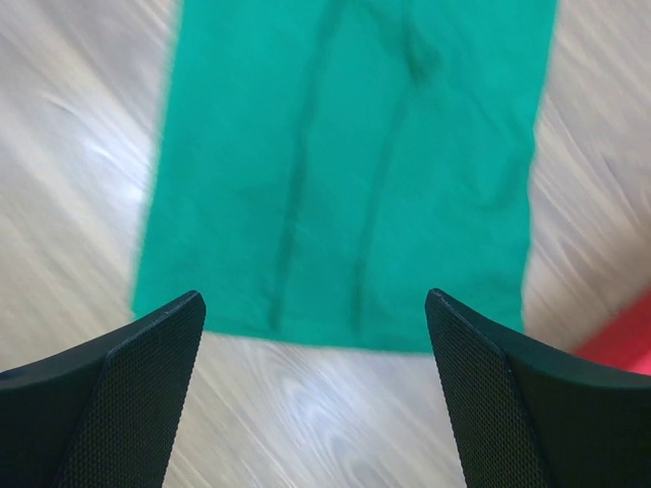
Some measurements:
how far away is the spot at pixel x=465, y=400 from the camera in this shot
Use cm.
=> 10.8 cm.
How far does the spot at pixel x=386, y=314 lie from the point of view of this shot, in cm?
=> 27.6 cm.
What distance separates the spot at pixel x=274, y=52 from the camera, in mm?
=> 269 mm.
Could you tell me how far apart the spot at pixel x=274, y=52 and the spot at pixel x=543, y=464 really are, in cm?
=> 27.3 cm.
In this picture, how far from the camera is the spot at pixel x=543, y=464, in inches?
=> 2.7 in.
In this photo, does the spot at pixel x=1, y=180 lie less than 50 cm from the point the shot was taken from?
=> Yes.
